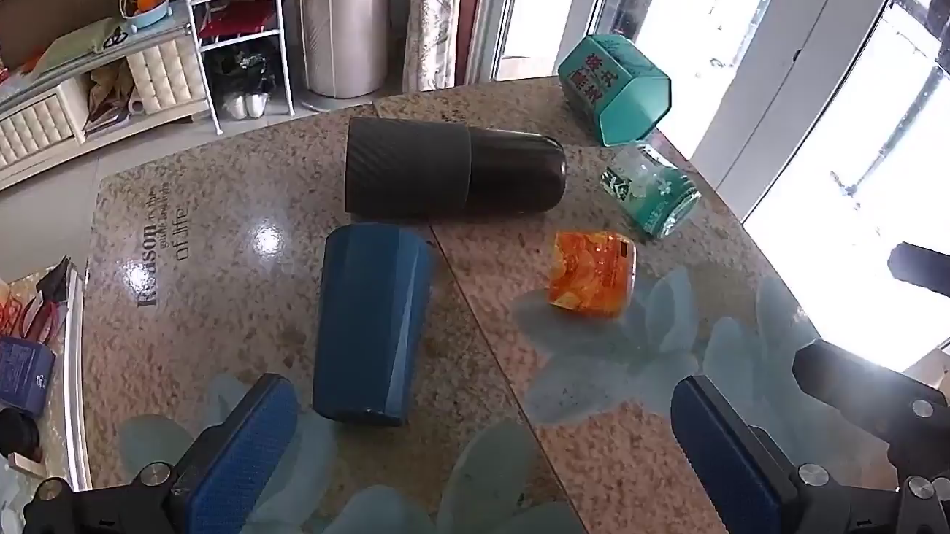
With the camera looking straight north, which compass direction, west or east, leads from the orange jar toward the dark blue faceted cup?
West.
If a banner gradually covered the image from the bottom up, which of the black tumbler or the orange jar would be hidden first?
The orange jar.
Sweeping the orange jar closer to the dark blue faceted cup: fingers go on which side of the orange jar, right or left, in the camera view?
Right.
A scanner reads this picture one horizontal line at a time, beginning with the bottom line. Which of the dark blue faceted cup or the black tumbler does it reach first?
The dark blue faceted cup.
